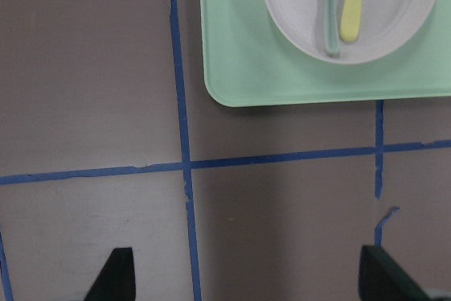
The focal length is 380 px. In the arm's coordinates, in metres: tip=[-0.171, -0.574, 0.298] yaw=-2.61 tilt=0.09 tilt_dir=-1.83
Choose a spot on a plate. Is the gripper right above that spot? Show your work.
Plate: at (399, 1)
Spot straight below the gripper: (217, 162)
Gap right in the picture ≈ 0.213 m
Gap up in the picture ≈ 0.185 m
Picture right, in the arm's axes = (cos(yaw), sin(yaw)) = (cos(-2.61), sin(-2.61)) = (-0.862, -0.507)
Picture up, in the arm's axes = (-sin(yaw), cos(yaw)) = (0.507, -0.862)
Move = gap right × picture right + gap up × picture up = 0.213 × (-0.862, -0.507) + 0.185 × (0.507, -0.862) = (-0.090, -0.267) m
New position = tip + move = (-0.171, -0.574) + (-0.090, -0.267) = (-0.261, -0.841) m
Length of the move = √((-0.090)² + (-0.267)²) = 0.282 m
Lined up (within 0.02 m)? 0.282 ≥ 0.02, so no
